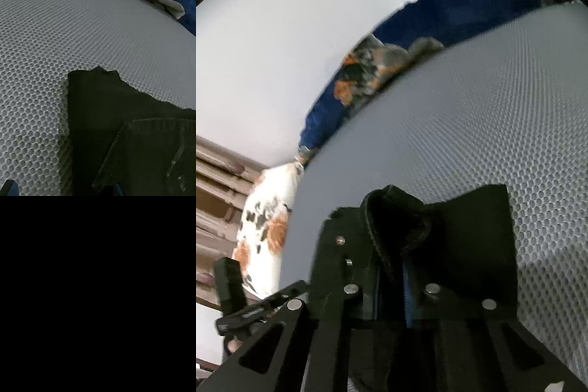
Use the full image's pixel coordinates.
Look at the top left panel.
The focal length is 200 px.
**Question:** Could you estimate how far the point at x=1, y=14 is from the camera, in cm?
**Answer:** Depth: 21.2 centimetres.

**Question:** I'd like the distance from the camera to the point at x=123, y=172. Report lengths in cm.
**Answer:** It's roughly 13.9 centimetres from the lens.

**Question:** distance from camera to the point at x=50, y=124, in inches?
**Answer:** Depth: 6.6 inches.

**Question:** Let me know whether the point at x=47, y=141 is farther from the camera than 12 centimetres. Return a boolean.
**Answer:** true

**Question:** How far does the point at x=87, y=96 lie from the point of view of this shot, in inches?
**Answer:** 6.8 inches or so.

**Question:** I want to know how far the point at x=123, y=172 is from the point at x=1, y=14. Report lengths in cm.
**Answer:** 22.6 centimetres or so.

